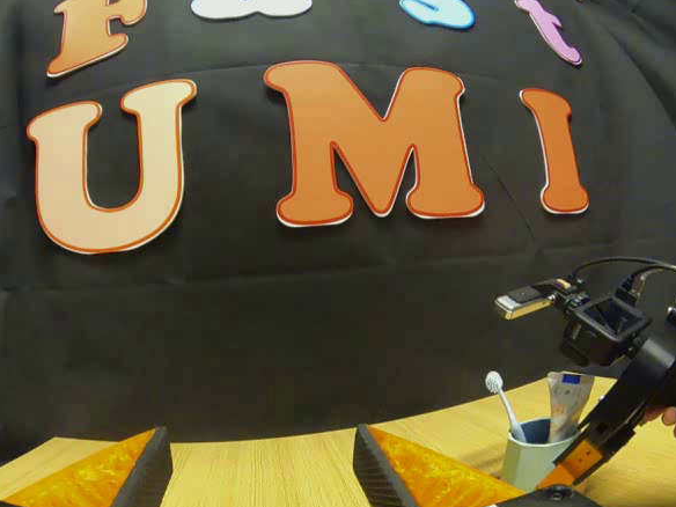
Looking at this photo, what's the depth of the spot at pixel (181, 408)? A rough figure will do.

21 inches

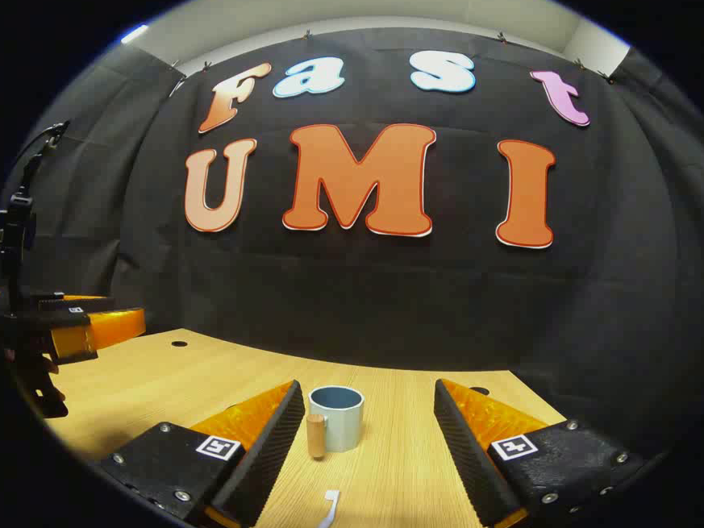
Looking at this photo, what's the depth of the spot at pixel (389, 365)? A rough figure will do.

25 inches

